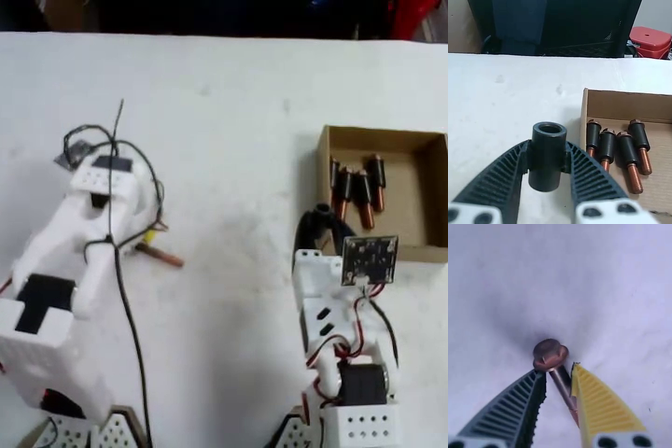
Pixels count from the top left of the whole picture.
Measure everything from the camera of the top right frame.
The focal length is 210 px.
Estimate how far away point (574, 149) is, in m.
0.128
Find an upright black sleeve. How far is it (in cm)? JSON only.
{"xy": [547, 139], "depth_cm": 12.1}
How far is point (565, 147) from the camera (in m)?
0.130
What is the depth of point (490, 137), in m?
0.277
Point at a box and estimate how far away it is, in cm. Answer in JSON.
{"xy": [635, 104], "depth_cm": 27.7}
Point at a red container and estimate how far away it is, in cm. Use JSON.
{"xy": [651, 40], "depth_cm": 124.5}
